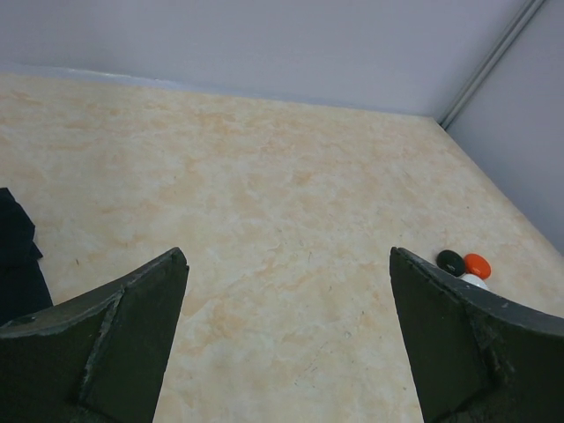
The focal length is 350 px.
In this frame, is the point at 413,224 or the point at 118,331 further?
the point at 413,224

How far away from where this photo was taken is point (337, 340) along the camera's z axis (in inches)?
16.80

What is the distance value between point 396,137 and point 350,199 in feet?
1.020

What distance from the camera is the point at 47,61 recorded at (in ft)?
1.919

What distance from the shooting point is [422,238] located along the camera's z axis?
614mm

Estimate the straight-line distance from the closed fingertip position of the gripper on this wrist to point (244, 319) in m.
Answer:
0.284

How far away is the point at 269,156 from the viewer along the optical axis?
630mm

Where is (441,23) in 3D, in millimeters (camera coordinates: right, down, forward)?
(352, -429, 775)

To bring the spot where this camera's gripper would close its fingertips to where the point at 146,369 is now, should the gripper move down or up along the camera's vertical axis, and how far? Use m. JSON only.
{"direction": "down", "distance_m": 0.031}

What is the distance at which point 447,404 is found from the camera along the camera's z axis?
0.095m

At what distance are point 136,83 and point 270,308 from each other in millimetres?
503

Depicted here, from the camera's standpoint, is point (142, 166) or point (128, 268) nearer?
point (128, 268)

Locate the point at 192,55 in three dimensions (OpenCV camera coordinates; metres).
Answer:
(-0.181, -0.301, 0.660)

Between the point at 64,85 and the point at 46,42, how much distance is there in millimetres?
69

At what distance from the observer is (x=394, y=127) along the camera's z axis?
880mm

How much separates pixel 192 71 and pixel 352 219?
1.411 feet

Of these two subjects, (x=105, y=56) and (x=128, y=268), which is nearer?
(x=128, y=268)

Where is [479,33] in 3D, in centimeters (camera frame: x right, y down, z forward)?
(47.3, -43.6, 83.3)

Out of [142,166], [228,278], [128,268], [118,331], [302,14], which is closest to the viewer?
[118,331]

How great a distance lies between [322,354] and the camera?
408 mm

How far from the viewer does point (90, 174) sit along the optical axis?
0.474m

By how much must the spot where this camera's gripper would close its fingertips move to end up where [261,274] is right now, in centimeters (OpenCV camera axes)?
(-3.4, 6.3, 30.6)

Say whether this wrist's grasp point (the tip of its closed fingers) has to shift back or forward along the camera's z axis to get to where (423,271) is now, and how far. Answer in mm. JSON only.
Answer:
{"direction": "back", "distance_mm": 36}

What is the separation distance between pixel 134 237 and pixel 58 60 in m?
0.392

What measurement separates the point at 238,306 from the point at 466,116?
88.5 cm

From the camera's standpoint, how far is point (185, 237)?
45.6 centimetres

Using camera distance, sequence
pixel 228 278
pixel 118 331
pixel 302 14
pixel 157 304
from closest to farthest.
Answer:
pixel 118 331 → pixel 157 304 → pixel 228 278 → pixel 302 14
